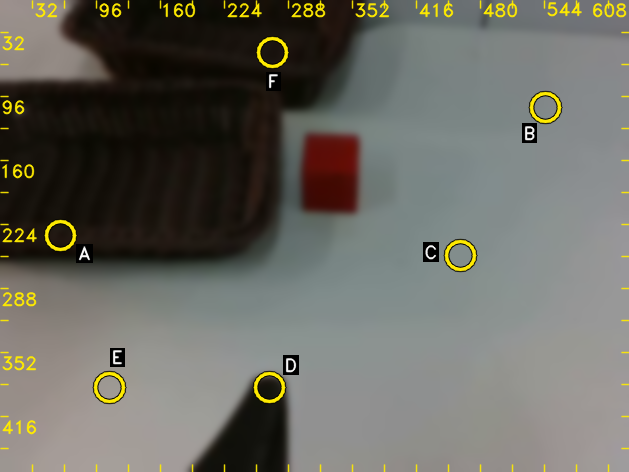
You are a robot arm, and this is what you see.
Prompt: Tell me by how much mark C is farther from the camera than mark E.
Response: Looks like 0.071 m.

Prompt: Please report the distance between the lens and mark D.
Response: I'd say 0.109 m.

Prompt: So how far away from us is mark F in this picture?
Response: Roughly 0.663 m.

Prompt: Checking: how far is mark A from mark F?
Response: My estimate is 0.334 m.

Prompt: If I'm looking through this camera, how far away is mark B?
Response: I'd estimate 0.612 m.

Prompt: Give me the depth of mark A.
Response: Mark A sits about 0.443 m away.

